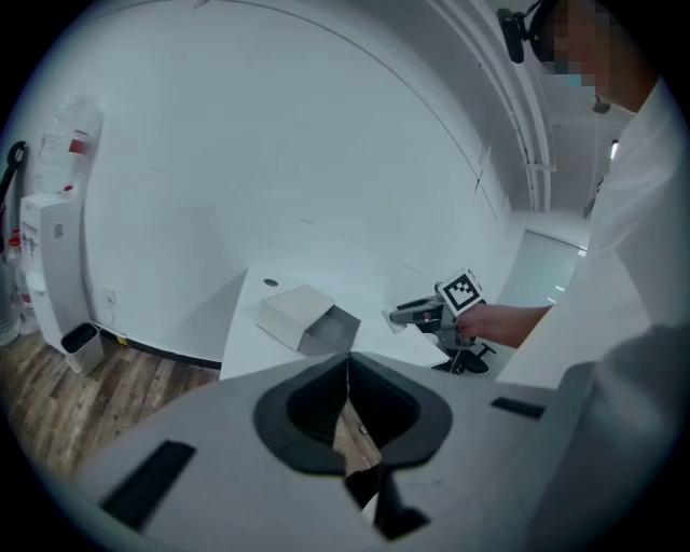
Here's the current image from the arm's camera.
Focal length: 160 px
more remote of the box near <307, 321> and point <300, 207>:
Point <300, 207>
nearer the camera, point <465, 246> or point <317, 148>:
Point <317, 148>
point <311, 198> depth (from camera):
71 cm
the box near <307, 321>–point <465, 246> distance:
161 cm
